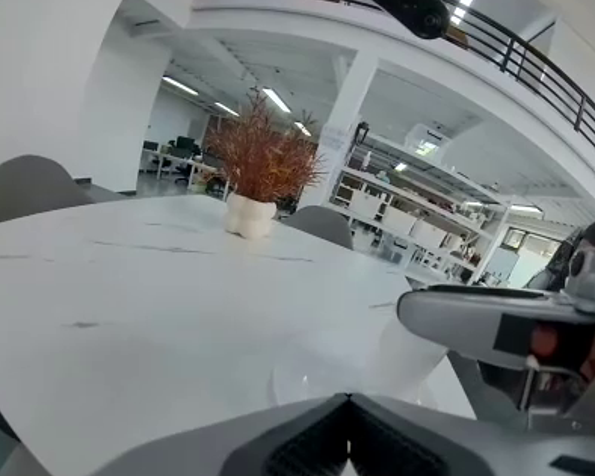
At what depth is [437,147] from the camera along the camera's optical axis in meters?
2.132

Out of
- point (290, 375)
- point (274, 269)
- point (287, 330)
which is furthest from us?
point (274, 269)

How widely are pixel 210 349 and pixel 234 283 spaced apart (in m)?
0.123

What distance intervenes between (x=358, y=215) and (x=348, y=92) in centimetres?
128.5

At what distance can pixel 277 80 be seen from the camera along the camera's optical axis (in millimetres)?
4308

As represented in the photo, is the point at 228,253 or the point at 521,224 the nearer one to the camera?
the point at 228,253

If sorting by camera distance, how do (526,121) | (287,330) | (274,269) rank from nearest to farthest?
(287,330), (274,269), (526,121)

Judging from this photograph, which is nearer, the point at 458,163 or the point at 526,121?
the point at 526,121

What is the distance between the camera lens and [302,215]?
110.0 cm

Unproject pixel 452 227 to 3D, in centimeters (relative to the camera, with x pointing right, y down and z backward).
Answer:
(195.0, -20.3, -251.5)

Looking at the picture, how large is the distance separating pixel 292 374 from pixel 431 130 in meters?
2.641

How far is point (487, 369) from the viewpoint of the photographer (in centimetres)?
11.9

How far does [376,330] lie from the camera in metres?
0.278

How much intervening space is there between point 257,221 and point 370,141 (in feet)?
8.028

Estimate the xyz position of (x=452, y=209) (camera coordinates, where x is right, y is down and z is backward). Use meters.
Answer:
(1.738, -0.394, -2.257)

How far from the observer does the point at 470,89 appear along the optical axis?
5.904ft

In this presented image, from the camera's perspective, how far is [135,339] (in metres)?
0.161

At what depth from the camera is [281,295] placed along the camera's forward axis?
0.299 metres

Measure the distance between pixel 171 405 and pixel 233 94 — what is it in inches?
262.43

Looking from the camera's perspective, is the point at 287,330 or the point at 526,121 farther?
the point at 526,121

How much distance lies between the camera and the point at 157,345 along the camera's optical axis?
0.536 ft

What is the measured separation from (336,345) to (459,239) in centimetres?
297.7

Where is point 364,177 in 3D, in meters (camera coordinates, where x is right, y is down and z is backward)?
(0.692, -0.659, -2.361)
